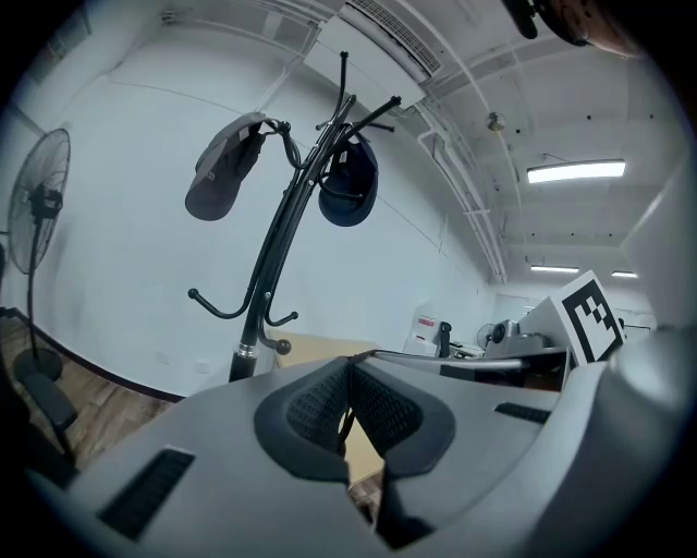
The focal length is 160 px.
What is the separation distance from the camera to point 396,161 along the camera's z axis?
164.9 centimetres

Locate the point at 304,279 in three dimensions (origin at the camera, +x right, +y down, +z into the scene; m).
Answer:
(-0.322, 0.015, 1.195)

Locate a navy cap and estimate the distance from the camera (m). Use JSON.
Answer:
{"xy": [349, 180], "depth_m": 0.426}

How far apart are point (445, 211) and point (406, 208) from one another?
1013 millimetres

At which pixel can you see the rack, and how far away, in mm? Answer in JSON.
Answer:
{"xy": [285, 219], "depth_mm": 309}

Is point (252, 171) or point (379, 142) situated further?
point (379, 142)

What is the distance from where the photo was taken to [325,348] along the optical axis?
3.647ft

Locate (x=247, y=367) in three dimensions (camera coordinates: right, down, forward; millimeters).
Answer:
(-206, 186, 283)

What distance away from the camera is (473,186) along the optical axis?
1.600m

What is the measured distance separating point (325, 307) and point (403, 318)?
3.378 feet

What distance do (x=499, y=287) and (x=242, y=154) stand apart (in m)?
5.976

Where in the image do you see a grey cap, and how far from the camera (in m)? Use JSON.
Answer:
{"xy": [223, 169], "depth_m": 0.304}

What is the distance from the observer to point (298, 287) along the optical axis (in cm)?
117.8

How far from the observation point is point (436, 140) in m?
1.385

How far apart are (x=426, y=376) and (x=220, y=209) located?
0.455 m

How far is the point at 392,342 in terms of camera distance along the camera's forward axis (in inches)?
70.42

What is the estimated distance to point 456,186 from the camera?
167.9 centimetres

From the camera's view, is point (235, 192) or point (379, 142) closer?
point (235, 192)

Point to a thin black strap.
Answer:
[345, 428]

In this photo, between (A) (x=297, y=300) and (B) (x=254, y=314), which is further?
(A) (x=297, y=300)

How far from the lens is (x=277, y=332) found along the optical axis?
1.072m
